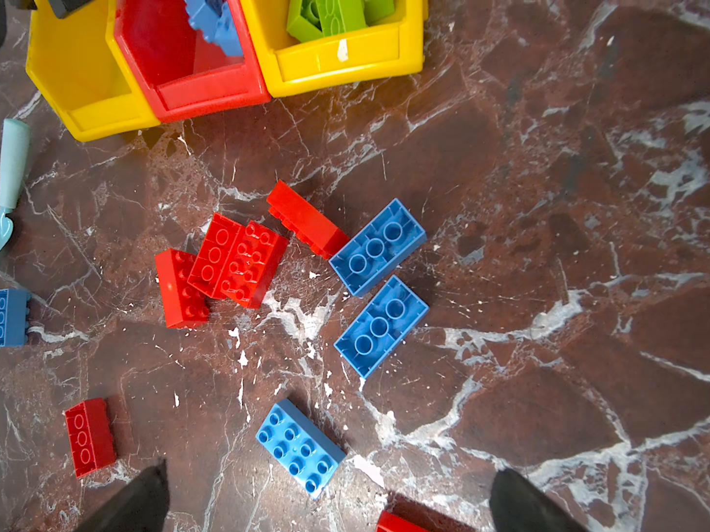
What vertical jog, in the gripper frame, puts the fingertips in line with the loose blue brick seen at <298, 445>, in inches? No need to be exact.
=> down: 5
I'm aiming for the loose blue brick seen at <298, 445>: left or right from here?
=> left
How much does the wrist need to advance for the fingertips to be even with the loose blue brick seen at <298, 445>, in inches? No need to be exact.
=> 4
